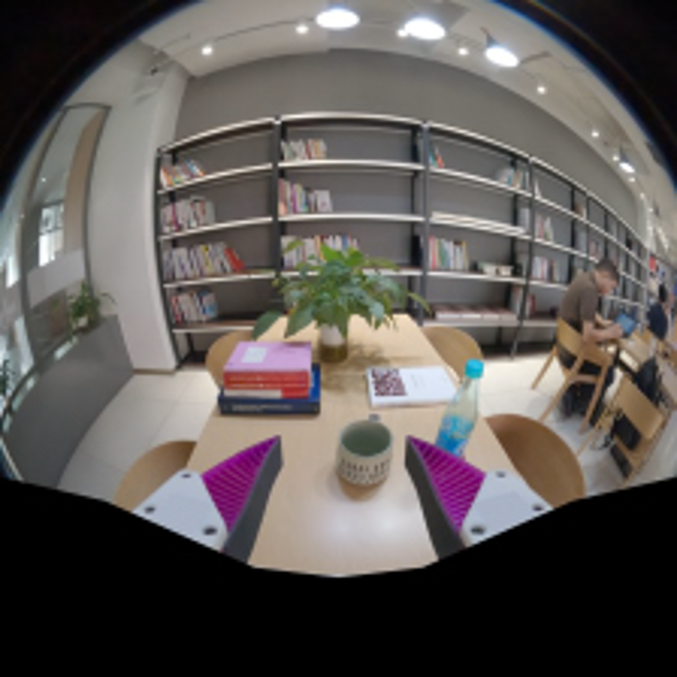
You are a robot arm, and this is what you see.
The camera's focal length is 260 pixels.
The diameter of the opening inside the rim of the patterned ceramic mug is 88 mm.
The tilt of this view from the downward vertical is 66 degrees.
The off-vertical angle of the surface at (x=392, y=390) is 88 degrees.
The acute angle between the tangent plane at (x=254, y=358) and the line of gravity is 89 degrees.
